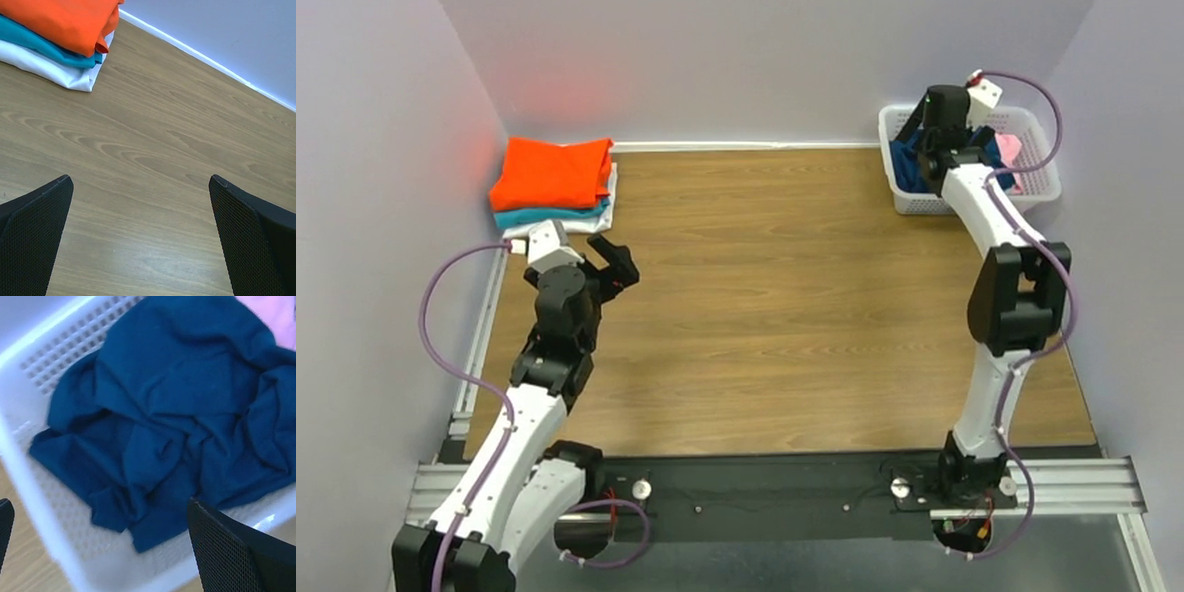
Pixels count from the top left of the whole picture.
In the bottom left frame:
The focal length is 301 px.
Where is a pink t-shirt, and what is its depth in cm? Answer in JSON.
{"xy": [268, 304], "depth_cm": 26.6}
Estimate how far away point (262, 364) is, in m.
0.251
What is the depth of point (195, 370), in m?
0.272
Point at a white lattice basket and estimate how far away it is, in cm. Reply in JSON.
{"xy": [16, 457], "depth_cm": 26.6}
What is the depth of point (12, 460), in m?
0.264
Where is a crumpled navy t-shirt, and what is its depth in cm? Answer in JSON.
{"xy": [191, 426], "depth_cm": 26.1}
